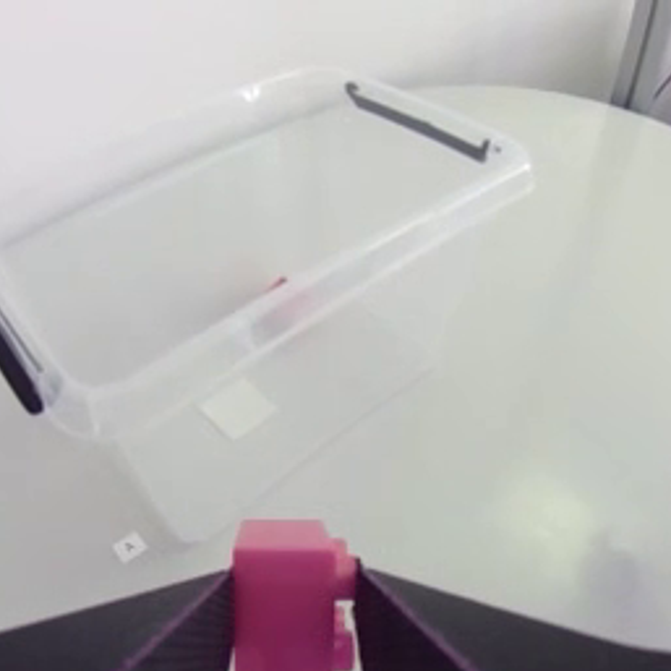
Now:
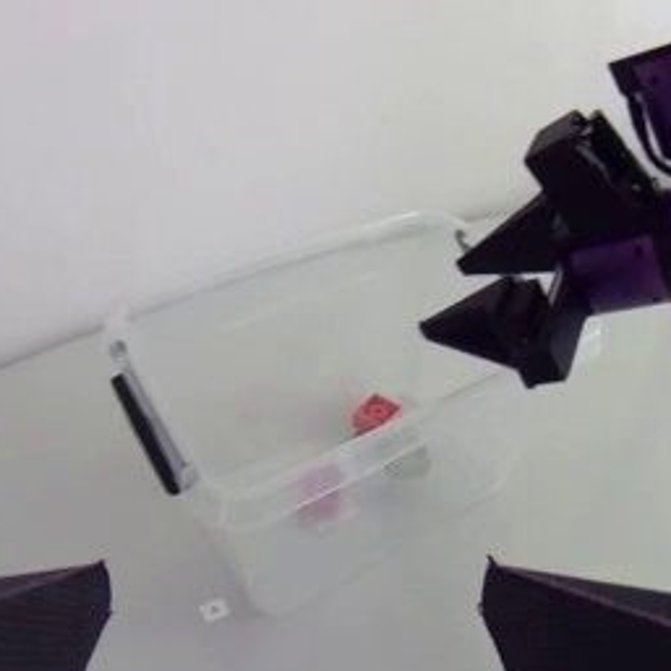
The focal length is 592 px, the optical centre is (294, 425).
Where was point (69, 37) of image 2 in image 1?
out of view
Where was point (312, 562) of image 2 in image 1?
[229, 473]
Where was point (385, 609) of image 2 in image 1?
[320, 515]
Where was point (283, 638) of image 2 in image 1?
[209, 565]
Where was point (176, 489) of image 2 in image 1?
[39, 405]
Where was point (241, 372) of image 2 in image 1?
[118, 268]
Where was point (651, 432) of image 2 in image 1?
[588, 291]
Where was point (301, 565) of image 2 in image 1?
[217, 478]
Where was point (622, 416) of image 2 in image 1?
[555, 276]
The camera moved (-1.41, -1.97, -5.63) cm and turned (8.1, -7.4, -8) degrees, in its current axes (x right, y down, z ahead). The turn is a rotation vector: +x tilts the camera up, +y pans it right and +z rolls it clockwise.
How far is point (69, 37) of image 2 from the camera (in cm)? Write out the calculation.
Same point in image 1: out of view, so can't triangulate
Depth ≈ 43.0 cm
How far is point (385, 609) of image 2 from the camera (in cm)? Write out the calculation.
Same point in image 1: (320, 515)
Lens distortion: too large to triangulate
Depth ≈ 40.5 cm
